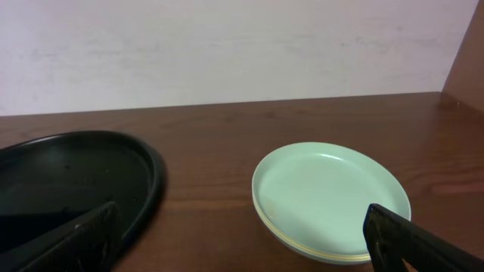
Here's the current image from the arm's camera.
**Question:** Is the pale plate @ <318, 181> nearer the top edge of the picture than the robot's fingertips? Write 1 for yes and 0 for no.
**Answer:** 1.

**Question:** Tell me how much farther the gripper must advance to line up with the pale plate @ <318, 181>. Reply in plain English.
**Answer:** Approximately 21.5 centimetres.

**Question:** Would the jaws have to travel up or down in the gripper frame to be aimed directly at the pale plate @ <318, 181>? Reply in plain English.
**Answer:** It's down in the gripper's frame.

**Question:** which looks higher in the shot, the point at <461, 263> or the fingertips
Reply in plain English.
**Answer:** In the shot, the fingertips appear higher than the point at <461, 263>.

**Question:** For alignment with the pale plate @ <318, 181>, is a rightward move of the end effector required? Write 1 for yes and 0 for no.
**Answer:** 1

